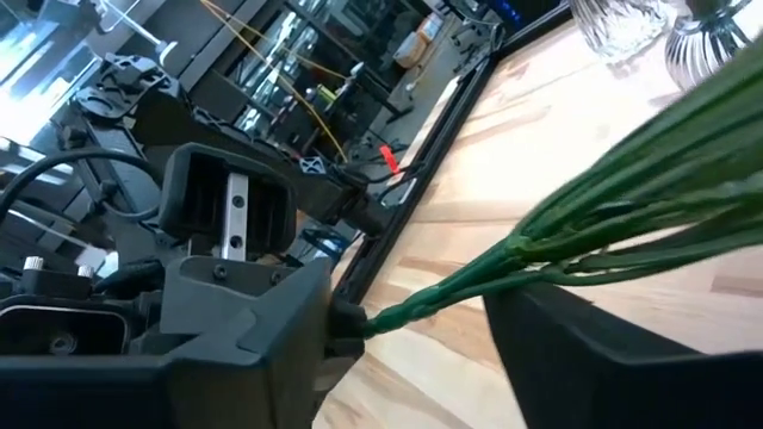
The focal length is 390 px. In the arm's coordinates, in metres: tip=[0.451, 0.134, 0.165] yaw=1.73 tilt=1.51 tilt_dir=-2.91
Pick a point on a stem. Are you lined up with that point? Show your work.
Stem: pixel (478, 280)
Spot straight below the gripper: (431, 287)
Error right in the image: about 0.015 m
Error up in the image: about -0.010 m
Image right, in the arm's axes = (cos(yaw), sin(yaw)) = (cos(1.73), sin(1.73)) = (-0.159, 0.987)
Image up, in the arm's axes = (-sin(yaw), cos(yaw)) = (-0.987, -0.159)
Move = error right * image right + error up * image up = 0.015 * (-0.159, 0.987) + (-0.010) * (-0.987, -0.159) = (0.007, 0.016) m
Target = tip + move = (0.451, 0.134) + (0.007, 0.016) = (0.458, 0.150) m
Distance to move = sqrt(0.007^2 + 0.016^2) = 0.017 m
Lined up (within 0.02 m)? 0.017 < 0.02, so yes
